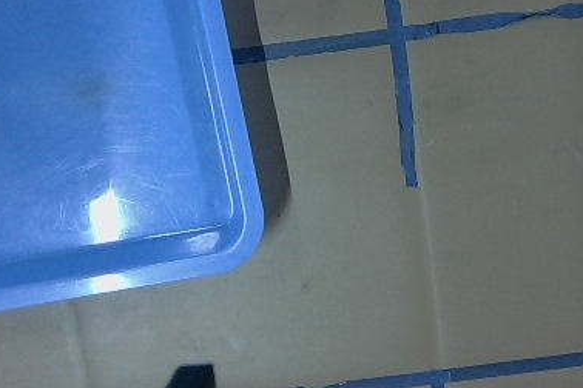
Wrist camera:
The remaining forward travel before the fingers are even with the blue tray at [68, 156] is 13 in.
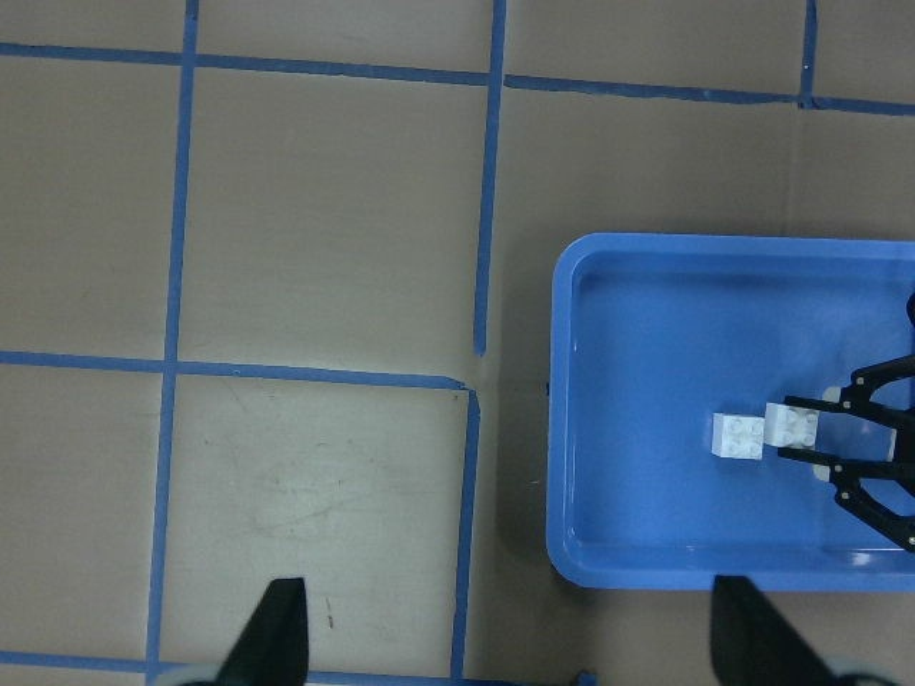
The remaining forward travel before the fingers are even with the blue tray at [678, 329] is 15 in.
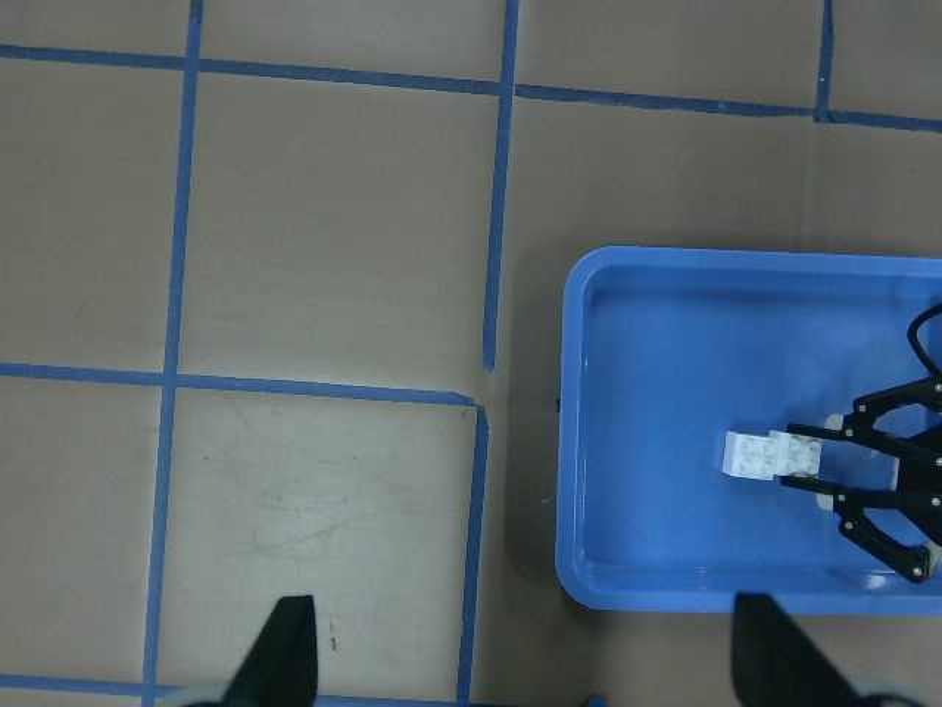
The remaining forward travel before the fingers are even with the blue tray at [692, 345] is 15 in.
